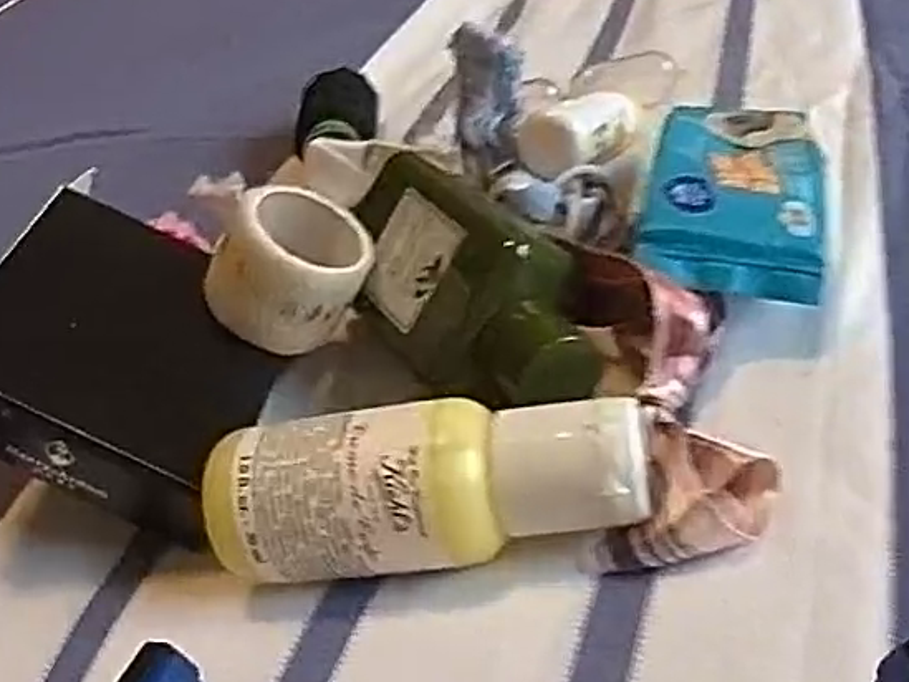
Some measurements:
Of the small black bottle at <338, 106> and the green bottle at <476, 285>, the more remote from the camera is the small black bottle.
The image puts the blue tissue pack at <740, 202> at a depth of 9 inches.
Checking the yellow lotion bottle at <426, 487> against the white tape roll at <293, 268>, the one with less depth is the yellow lotion bottle.
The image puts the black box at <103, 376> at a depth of 8 inches.
